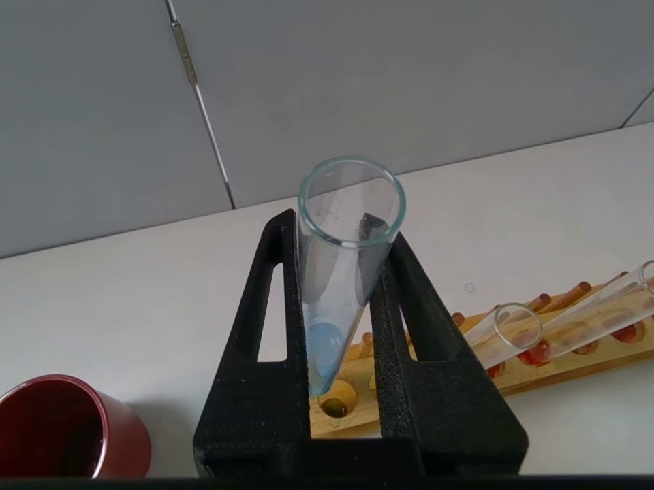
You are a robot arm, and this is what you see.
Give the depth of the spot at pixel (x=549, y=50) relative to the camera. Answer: 349 millimeters
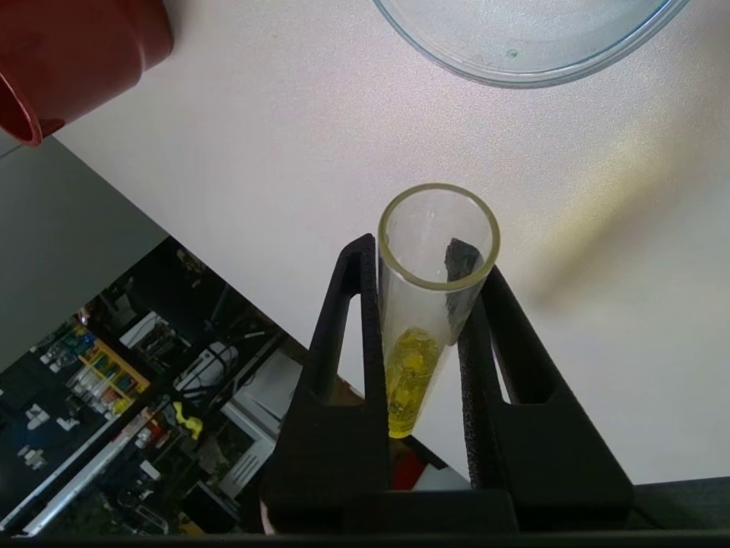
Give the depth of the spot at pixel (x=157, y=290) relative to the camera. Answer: 1612 millimeters
